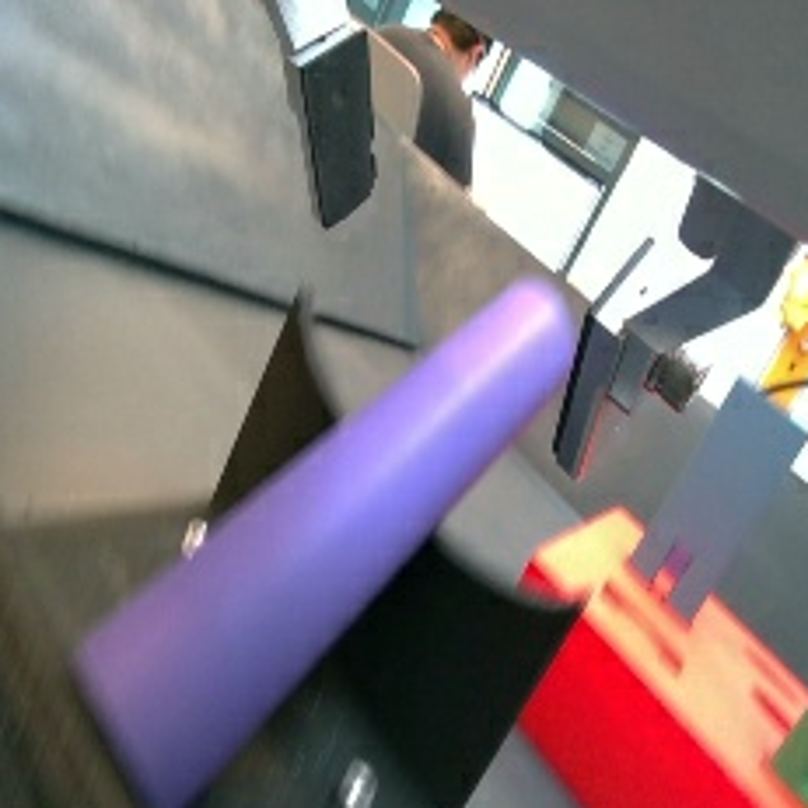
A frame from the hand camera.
1. What is the true 3D distance from the red board at (666, 732) to the purple peg at (180, 676)?
From the red board at (666, 732) to the purple peg at (180, 676) it is 0.18 m.
2. What's the real length of the purple peg at (180, 676), longest dimension?
Along its longest axis, the purple peg at (180, 676) measures 0.15 m.
